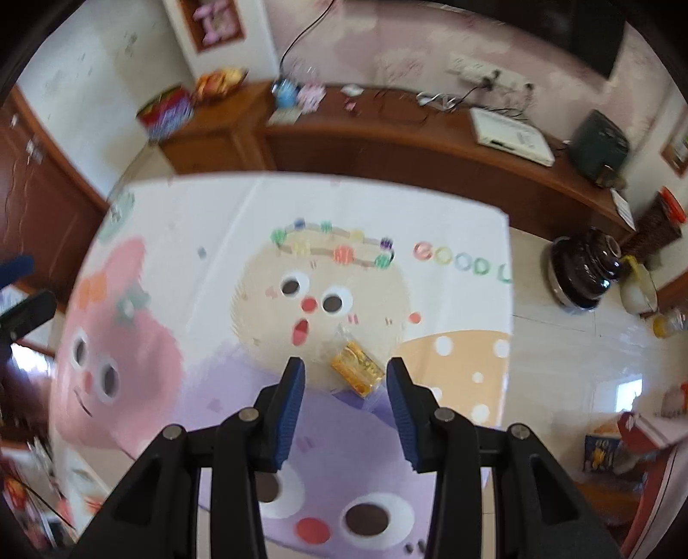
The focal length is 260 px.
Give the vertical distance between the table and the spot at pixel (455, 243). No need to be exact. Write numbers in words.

zero centimetres

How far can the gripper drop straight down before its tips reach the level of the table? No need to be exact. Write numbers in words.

nine centimetres

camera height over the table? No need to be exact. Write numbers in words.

twenty-three centimetres

